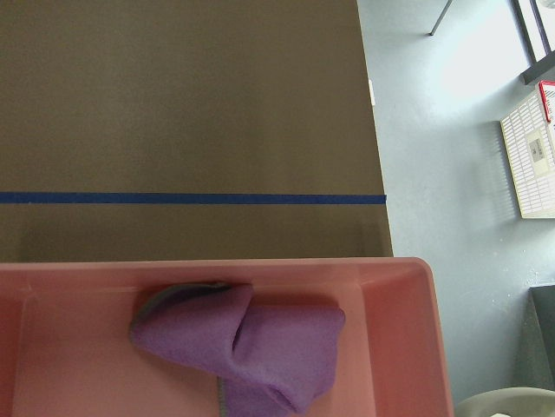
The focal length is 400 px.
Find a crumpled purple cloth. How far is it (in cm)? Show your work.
Pixel: (252, 343)
Opposite edges: (130, 332), (334, 369)
Apparent span = sqrt((334 - 130)^2 + (369 - 332)^2) = 207 px
Actual span: about 17.4 cm
Depth = focal length * actual span / apparent span = 400 * 17.4 / 207 = 33.6 cm
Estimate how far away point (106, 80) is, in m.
0.394
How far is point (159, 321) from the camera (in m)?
0.315
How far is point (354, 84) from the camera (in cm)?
46.8
